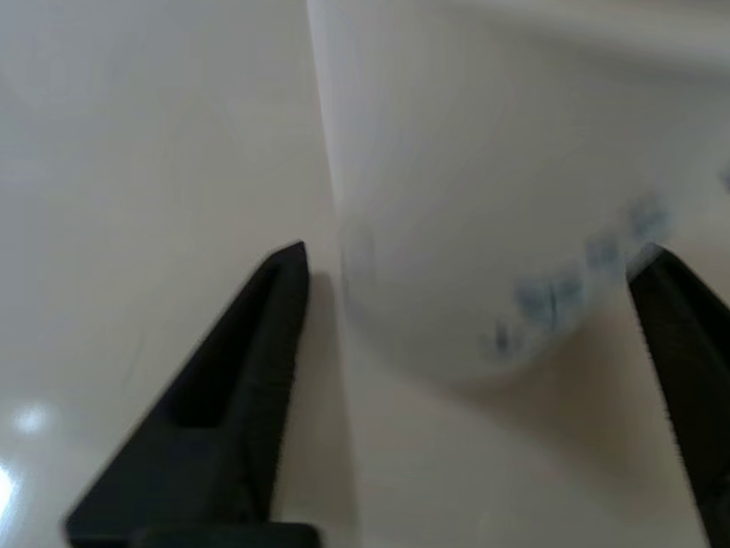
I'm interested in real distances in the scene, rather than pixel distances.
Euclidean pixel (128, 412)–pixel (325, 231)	5.6 cm
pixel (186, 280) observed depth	12.5 cm
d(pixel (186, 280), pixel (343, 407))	4.4 cm
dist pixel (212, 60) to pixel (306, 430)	11.0 cm
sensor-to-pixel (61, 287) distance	12.3 cm
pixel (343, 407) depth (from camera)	11.1 cm
